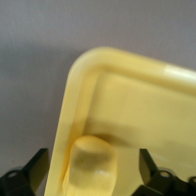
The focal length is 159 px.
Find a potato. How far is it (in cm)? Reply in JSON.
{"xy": [95, 159], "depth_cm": 18.0}
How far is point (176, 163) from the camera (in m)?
0.203
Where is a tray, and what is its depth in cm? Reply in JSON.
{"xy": [155, 106], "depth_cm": 18.9}
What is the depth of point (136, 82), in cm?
18.5
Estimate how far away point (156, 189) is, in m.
0.088
